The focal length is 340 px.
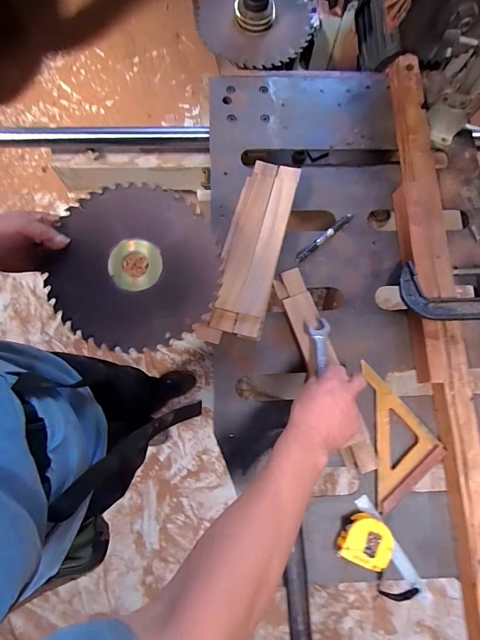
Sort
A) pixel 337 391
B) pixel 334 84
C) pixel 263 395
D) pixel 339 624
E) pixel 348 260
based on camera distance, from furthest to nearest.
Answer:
pixel 339 624, pixel 334 84, pixel 348 260, pixel 263 395, pixel 337 391

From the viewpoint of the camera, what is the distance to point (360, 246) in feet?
1.980

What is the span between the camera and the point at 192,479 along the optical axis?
1.255 metres

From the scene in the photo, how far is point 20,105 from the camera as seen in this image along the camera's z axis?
55.50 inches

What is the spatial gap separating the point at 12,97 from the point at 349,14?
1.410m

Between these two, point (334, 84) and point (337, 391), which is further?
point (334, 84)

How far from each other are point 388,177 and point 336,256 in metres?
0.200

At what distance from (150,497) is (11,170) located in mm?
1446

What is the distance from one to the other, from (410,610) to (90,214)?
158.4 centimetres

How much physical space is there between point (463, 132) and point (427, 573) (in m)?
0.764

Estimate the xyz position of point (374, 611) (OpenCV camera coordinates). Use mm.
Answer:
(477, 1036, 1195)

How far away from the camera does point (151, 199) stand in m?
0.475

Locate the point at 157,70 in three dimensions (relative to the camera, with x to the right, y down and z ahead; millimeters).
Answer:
(-389, -1170, 1580)

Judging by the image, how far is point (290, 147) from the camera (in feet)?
2.109

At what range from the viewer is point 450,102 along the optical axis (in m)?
0.594

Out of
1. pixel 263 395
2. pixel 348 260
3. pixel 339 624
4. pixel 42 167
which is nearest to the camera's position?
pixel 263 395

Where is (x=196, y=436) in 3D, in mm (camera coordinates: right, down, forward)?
(-164, 445, 1281)

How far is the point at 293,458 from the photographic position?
0.371 m

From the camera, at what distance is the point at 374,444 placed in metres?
0.524

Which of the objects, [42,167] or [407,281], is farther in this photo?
[42,167]

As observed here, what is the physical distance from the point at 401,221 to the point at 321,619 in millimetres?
1367

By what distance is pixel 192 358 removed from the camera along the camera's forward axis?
133.5 cm

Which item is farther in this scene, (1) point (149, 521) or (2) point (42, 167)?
(2) point (42, 167)
